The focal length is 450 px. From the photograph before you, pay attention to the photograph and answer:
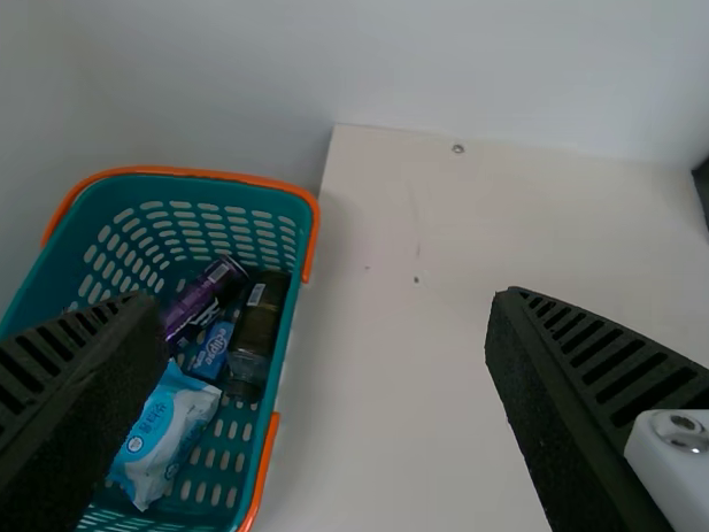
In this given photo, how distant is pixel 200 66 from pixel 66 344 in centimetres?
55.4

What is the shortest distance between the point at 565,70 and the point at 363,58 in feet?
0.749

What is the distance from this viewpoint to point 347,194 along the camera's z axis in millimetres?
557

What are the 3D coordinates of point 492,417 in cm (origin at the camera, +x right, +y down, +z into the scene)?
(13.3, 14.6, 43.0)

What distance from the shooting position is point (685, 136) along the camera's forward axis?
54.3cm

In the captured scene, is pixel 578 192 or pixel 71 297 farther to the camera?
pixel 578 192

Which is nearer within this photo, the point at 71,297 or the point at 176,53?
the point at 71,297

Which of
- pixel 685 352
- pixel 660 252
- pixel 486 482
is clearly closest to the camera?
pixel 486 482

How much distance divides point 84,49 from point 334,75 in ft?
1.049

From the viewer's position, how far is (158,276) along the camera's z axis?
2.005 feet

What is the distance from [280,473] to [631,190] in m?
0.533

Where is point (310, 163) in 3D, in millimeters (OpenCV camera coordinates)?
(-66, -155, 681)

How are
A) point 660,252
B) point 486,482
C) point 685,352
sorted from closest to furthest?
point 486,482 → point 685,352 → point 660,252

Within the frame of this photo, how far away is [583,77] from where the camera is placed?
1.633 ft

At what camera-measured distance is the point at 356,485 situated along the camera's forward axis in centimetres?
40.2

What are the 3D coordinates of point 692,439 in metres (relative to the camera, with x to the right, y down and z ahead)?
(0.046, 0.024, 0.060)

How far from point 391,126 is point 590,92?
0.241 m

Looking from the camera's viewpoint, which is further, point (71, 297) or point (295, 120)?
point (295, 120)

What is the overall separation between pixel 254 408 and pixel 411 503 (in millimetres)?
243

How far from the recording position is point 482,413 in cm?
43.3

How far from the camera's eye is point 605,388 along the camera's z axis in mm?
78

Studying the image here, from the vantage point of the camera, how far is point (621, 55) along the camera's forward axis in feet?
1.545

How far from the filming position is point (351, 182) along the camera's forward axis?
56.5 centimetres
